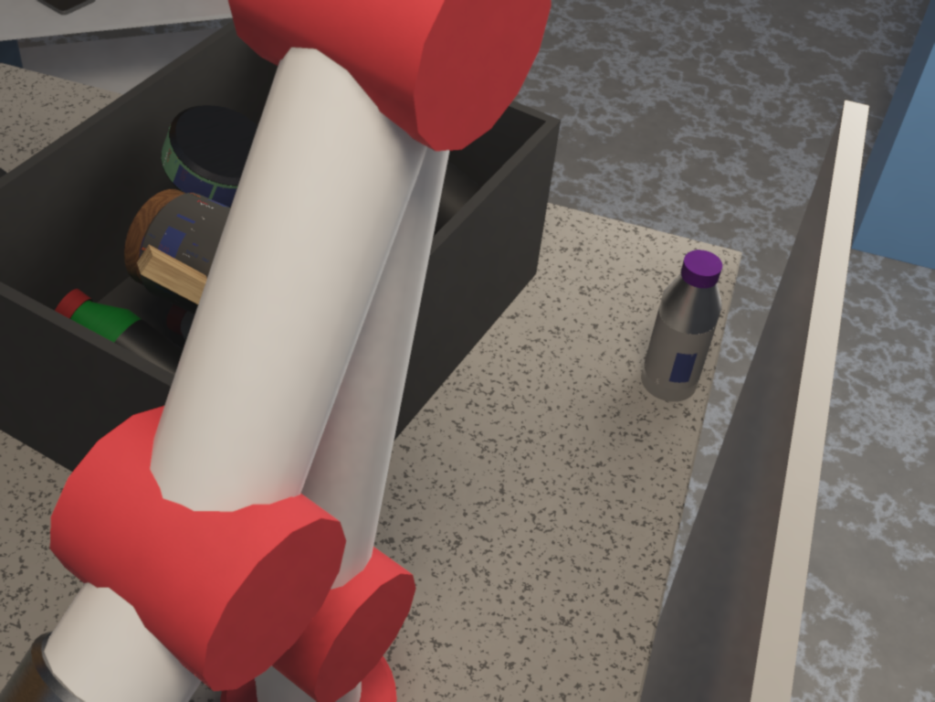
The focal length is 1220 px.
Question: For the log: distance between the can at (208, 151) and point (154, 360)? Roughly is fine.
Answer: About 7 inches apart.

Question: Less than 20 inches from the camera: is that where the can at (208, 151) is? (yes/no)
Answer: No.

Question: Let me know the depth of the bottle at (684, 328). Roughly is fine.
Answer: I'd estimate 38 inches.

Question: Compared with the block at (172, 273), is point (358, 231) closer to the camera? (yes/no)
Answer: Yes.

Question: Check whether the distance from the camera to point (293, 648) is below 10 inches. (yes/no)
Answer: No.

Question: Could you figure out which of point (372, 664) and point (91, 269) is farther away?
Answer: It would be point (91, 269).

